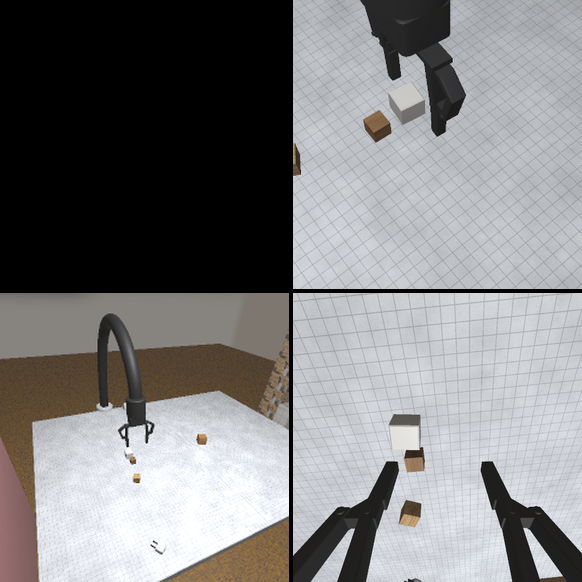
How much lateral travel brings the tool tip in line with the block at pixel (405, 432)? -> 3.3 cm to the left
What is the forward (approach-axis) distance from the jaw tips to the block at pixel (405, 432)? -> 3.1 cm
